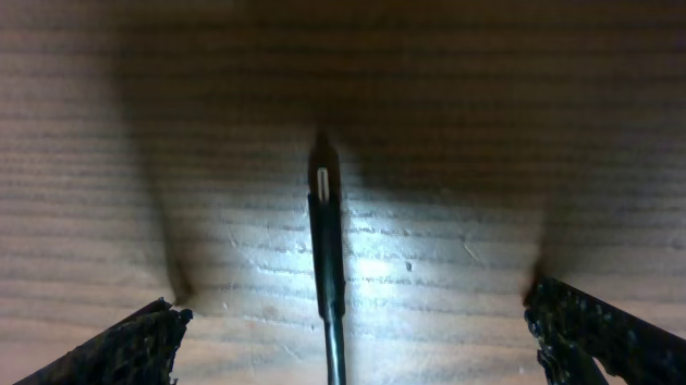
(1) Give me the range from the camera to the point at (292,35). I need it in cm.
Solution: approximately 6.8 cm
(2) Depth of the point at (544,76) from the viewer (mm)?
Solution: approximately 69 mm
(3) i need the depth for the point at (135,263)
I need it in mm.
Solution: approximately 95 mm
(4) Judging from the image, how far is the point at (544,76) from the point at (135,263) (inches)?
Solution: approximately 4.3 in
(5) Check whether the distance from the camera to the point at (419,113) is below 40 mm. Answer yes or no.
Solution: no
